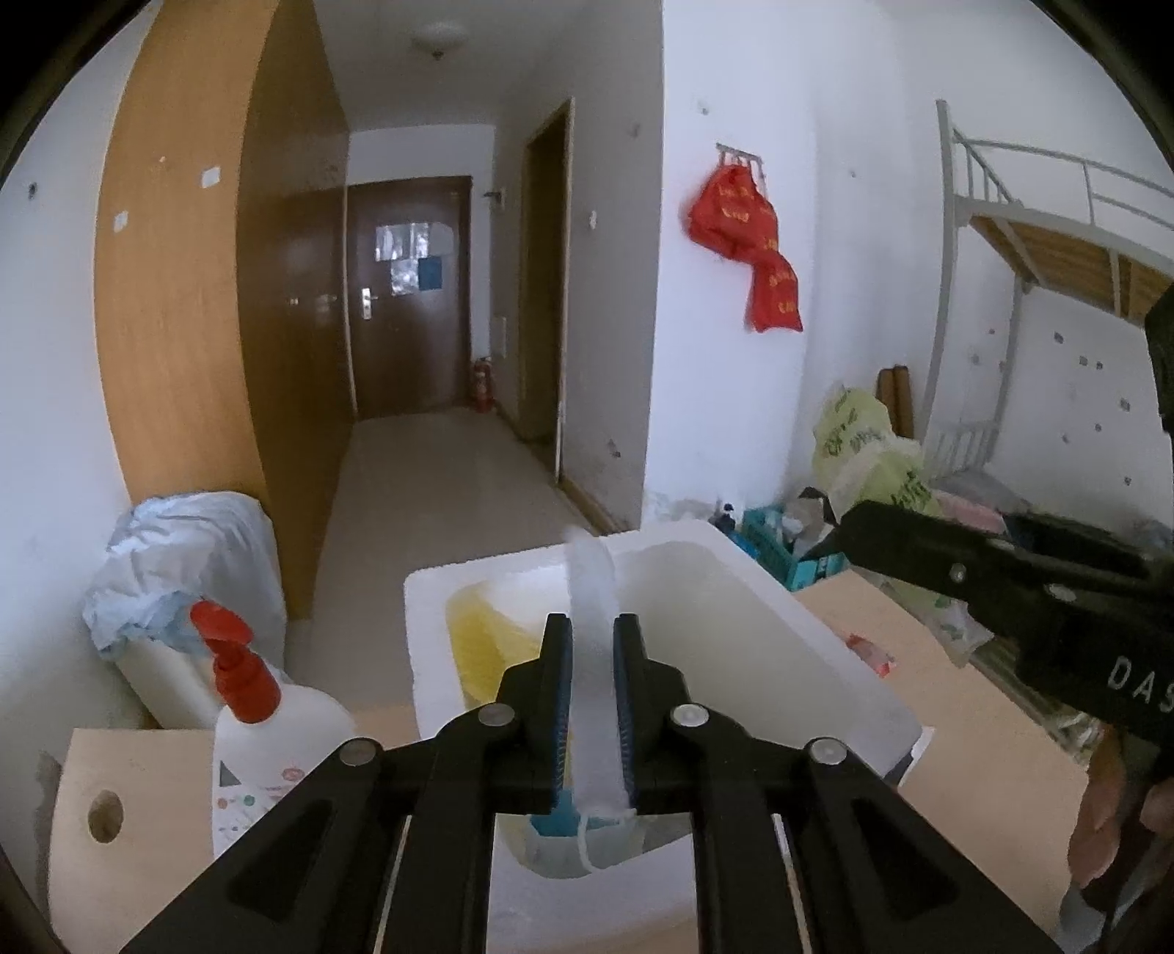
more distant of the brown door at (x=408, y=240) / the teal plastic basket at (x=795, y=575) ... the brown door
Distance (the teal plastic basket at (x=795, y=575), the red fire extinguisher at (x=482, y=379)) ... 2906 mm
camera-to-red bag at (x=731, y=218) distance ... 1106 mm
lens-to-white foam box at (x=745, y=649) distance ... 216 mm
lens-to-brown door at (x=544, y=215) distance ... 2207 mm
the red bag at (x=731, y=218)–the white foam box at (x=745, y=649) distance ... 1348 mm
